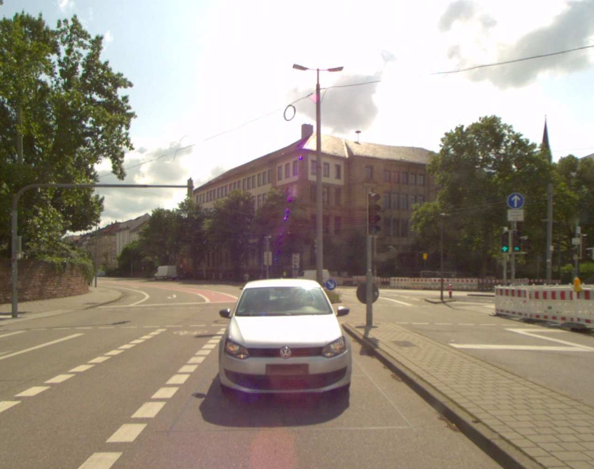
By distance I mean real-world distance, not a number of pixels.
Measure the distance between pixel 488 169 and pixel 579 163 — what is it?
11.5 metres

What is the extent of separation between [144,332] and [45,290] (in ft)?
51.8

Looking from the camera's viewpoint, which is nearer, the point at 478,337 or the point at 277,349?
the point at 277,349

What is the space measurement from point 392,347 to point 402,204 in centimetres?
6497

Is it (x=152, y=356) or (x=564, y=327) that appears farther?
(x=564, y=327)

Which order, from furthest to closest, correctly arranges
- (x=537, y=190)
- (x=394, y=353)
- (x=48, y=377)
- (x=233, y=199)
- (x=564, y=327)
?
(x=233, y=199), (x=537, y=190), (x=564, y=327), (x=394, y=353), (x=48, y=377)

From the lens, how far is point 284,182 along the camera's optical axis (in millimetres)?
67082

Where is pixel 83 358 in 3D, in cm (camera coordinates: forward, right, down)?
(819, -443, 256)

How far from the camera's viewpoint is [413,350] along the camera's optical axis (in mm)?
7895

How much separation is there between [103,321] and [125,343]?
559 centimetres

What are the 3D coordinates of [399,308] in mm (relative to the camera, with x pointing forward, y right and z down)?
(19312, 4609, 3426)

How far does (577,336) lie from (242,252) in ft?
189

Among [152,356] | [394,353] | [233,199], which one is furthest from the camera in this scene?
[233,199]

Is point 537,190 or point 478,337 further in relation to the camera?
point 537,190

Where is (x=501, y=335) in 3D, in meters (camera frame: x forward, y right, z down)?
(11.38, 5.43, 2.72)

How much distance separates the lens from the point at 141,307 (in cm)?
2115

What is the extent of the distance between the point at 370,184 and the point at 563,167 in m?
25.0

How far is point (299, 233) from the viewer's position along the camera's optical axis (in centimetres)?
5683

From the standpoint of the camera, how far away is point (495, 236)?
54757mm

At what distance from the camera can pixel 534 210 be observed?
4998 centimetres

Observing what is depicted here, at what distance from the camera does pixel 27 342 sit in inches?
405

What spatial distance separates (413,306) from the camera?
20.6 m

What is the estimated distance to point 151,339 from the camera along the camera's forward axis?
10.5 meters
